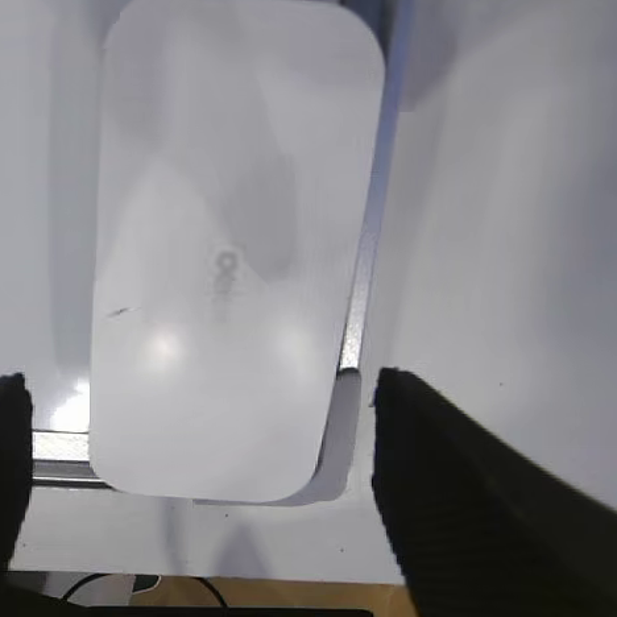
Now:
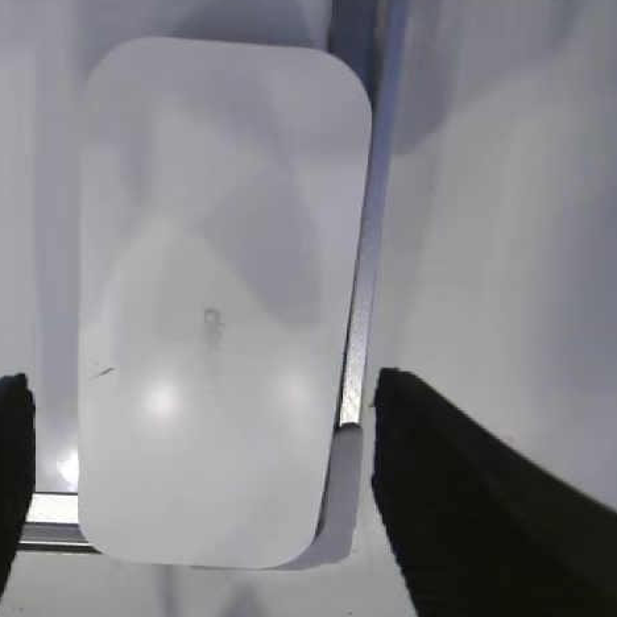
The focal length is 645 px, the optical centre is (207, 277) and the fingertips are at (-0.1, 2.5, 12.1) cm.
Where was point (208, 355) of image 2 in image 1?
[216, 301]
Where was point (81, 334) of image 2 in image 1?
[96, 273]
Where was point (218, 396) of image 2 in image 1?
[224, 341]
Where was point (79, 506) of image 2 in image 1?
[90, 444]
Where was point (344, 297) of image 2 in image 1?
[351, 248]
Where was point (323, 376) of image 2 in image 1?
[327, 324]
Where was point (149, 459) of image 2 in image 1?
[158, 399]
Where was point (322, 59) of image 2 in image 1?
[338, 14]
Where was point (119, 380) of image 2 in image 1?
[130, 322]
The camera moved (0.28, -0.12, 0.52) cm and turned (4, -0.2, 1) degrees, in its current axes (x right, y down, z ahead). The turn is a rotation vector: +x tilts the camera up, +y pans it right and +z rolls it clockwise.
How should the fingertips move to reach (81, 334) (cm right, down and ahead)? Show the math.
In image 1: (96, 273)
Lens distortion: small
Without the rotation = (96, 273) rotated by (-4, 0.2, -1) degrees = (98, 320)
Parallax in x = 98 - 81 = 17 px
Pixels from centre = 98 - 207 = -109 px
Depth = (focal length · move right - pixels from centre · move ahead) / parallax = (645 · 0.28 - (-109) · 0.52) / 17 = (180.6 - (-56.68)) / 17 = 237.28 / 17 = 14.0 cm
Right of the camera = (x - centre x) · depth / focal length = (81 - 207) · 14.0 / 645 = -2.7 cm
Down from the camera = (y - centre y) · depth / focal length = (334 - 277) · 14.0 / 645 = 1.2 cm
From the fingertips = (right, down, depth) - fingertips = (-2.7, 1.2, 14.0) - (-0.1, 2.5, 12.1) = (-2.6, -1.3, 1.9) cm
Is that point where the fingertips would close? no
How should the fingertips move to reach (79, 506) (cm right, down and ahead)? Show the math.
In image 1: (90, 444)
Lens distortion: small
Without the rotation = (90, 444) rotated by (-4, 0.2, -1) degrees = (93, 495)
Parallax in x = 93 - 79 = 14 px
Pixels from centre = 93 - 207 = -114 px
Depth = (focal length · move right - pixels from centre · move ahead) / parallax = (645 · 0.28 - (-114) · 0.52) / 14 = (180.6 - (-59.28)) / 14 = 239.88 / 14 = 17.1 cm
Right of the camera = (x - centre x) · depth / focal length = (79 - 207) · 17.1 / 645 = -3.4 cm
Down from the camera = (y - centre y) · depth / focal length = (506 - 277) · 17.1 / 645 = 6.1 cm
From the fingertips = (right, down, depth) - fingertips = (-3.4, 6.1, 17.1) - (-0.1, 2.5, 12.1) = (-3.3, 3.6, 5.0) cm
Is that point where the fingertips would close? no
